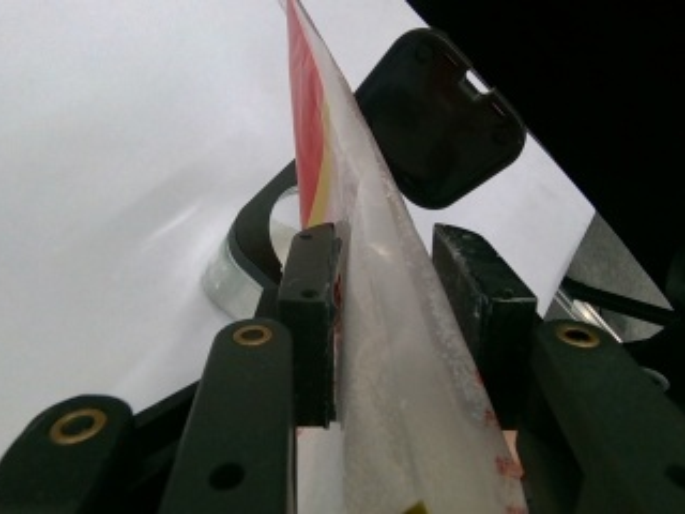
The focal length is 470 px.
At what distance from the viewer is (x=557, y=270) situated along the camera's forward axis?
413 millimetres

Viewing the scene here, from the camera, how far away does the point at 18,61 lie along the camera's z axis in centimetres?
26.7

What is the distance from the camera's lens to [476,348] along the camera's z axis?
0.083m

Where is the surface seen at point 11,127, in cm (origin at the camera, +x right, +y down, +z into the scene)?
(-18.4, -7.2, 25.5)

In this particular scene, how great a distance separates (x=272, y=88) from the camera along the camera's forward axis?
1.120 feet

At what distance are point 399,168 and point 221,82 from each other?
164 millimetres

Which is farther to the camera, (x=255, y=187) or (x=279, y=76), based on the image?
(x=279, y=76)

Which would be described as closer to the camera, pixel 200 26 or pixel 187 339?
pixel 187 339

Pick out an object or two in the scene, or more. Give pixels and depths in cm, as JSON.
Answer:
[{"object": "plastic bag", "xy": [388, 354], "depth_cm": 7.5}]

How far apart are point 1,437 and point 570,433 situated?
24.7 cm

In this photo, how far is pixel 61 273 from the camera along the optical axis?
0.243 m

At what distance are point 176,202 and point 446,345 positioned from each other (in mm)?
245

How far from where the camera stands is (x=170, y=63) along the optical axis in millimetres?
311

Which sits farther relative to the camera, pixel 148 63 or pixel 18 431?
pixel 148 63

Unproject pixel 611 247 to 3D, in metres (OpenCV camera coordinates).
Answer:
(0.833, -0.030, 1.442)

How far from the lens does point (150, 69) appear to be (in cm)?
30.3

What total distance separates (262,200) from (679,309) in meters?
0.329

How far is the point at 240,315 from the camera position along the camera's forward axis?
265 millimetres
